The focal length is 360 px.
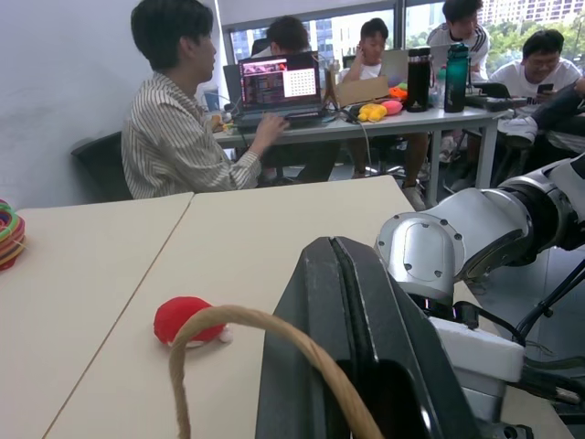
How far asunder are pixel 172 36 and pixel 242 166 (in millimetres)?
367

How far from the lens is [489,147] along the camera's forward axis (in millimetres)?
1067

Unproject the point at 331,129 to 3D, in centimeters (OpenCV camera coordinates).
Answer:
(11.5, -27.5, 108.7)

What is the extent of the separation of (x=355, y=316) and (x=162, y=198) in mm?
812

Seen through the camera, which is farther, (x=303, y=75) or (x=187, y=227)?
(x=303, y=75)

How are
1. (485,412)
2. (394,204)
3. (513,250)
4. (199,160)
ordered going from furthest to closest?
1. (199,160)
2. (394,204)
3. (513,250)
4. (485,412)

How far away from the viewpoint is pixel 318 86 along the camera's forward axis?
1.196 meters

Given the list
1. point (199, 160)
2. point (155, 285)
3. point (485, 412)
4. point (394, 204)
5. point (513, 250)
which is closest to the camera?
point (485, 412)

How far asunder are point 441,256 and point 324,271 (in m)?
0.173

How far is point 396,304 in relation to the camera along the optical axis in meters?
0.067

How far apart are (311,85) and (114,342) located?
1035 mm

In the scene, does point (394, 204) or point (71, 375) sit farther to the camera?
point (394, 204)

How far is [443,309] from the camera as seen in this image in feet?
0.673

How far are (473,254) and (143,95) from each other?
0.881 metres

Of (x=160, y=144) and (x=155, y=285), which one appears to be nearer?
(x=155, y=285)

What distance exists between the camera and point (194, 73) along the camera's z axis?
94.6 cm

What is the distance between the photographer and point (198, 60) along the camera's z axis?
0.933 m

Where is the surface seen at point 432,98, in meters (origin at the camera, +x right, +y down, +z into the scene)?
(0.441, -0.387, 1.131)

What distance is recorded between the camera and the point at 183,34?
885mm

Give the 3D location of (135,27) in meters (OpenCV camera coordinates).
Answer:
(-0.387, -0.474, 0.875)

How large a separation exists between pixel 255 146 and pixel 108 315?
0.715 m

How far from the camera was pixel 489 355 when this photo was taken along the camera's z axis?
0.531 feet

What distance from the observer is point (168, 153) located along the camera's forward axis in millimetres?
899
